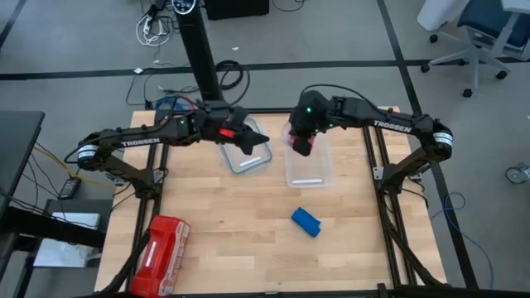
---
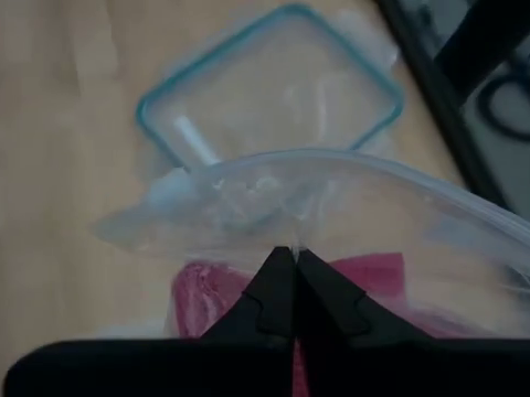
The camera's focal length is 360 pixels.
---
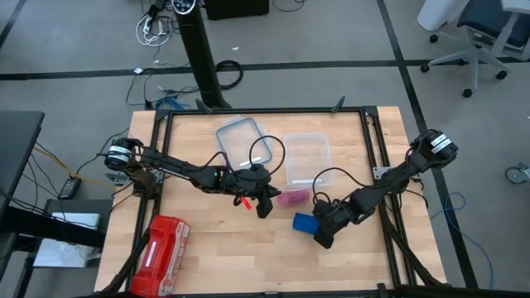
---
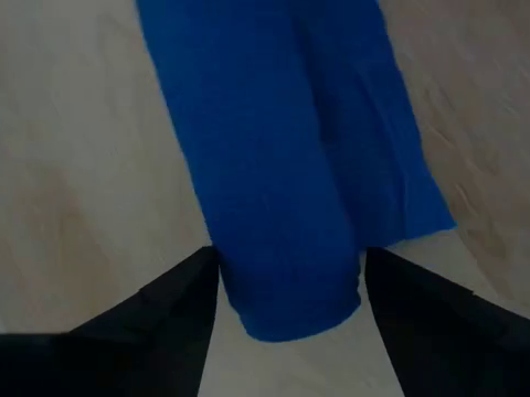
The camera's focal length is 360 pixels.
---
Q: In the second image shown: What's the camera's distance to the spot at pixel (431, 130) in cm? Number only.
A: 37.3
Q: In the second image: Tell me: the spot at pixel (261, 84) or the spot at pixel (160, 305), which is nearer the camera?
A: spot at pixel (160, 305)
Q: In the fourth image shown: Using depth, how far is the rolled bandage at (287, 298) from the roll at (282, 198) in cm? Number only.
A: 2.7
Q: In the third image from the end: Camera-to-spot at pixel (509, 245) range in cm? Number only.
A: 33.2
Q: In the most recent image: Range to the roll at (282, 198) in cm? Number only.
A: 9.3
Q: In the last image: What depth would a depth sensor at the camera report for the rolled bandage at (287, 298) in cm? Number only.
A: 9.6
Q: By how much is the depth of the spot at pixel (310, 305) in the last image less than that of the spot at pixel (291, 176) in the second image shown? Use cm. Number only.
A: 24.9
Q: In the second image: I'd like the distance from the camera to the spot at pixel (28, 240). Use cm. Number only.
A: 31.8
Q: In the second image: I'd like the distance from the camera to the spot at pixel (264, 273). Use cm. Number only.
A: 8.5
